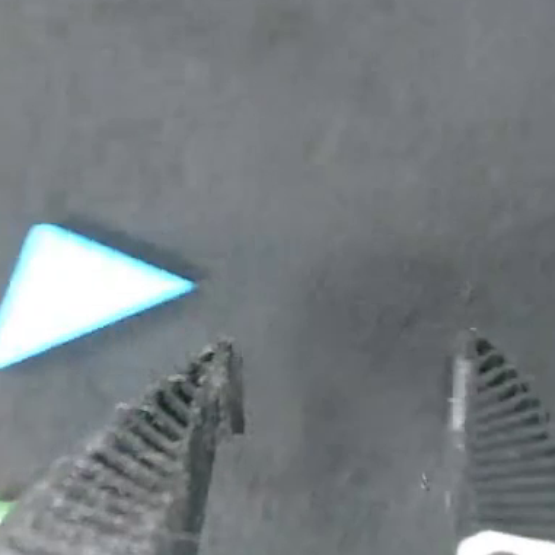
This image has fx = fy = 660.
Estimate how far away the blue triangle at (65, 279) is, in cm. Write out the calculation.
Physical size: about 2.4 cm
Edge pixels: (43, 225), (87, 333)
Apparent size = sqrt((87 - 43)^2 + (333 - 225)^2) = 117 px
Distance from the camera = focal length * physical size / apparent size = 660 * 2.4 / 117 = 13.5 cm
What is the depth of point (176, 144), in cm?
14.3
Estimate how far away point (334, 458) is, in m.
0.148
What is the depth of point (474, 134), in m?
0.144
